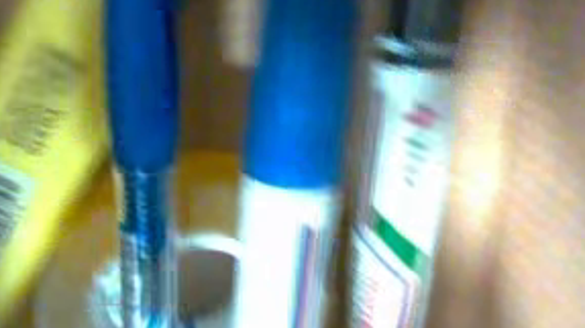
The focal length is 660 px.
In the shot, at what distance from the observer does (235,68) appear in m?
0.122

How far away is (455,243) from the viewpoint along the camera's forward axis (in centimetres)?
14.7

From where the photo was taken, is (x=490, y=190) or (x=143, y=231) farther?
(x=490, y=190)

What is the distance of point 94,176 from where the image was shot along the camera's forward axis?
4.55 inches

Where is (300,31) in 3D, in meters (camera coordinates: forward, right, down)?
(0.101, 0.001, -0.020)

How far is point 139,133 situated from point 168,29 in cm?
1.7

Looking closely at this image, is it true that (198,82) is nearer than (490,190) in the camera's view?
Yes

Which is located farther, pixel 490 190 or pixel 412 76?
pixel 490 190

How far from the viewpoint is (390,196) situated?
5.06 inches

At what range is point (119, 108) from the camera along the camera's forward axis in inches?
3.97

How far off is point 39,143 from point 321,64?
0.162 ft

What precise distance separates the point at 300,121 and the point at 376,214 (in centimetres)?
3.4

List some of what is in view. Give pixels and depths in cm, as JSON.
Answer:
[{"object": "blue pen", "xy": [131, 88], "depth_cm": 9.9}, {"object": "blue-capped marker", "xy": [296, 190], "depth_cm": 10.8}]

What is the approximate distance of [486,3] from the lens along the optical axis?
0.128 meters

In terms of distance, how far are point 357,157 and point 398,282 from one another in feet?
0.083

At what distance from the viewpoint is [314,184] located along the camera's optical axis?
0.356 ft

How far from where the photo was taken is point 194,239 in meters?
0.123

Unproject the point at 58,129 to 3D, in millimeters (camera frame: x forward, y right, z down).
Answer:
(109, -40, -6)
